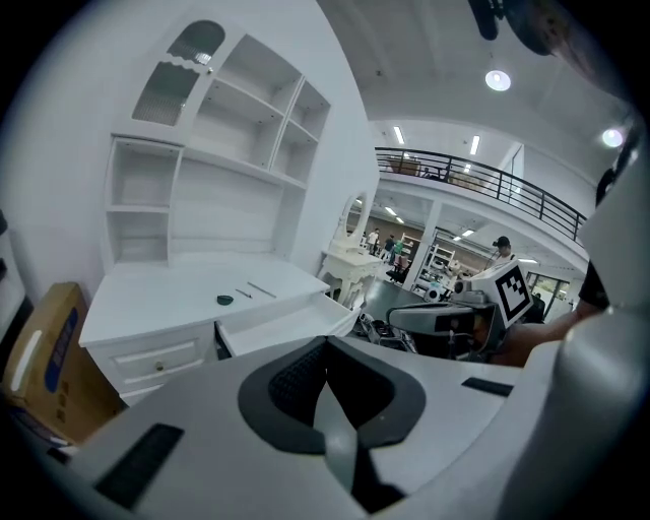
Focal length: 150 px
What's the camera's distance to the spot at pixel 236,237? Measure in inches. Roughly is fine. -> 37 in
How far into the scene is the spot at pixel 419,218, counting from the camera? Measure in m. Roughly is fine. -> 4.47 m
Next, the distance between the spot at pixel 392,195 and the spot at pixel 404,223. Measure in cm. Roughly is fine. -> 116 cm
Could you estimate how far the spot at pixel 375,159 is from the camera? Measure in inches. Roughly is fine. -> 77 in
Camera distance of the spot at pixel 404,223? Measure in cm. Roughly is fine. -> 489 cm
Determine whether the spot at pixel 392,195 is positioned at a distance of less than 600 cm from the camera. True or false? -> true
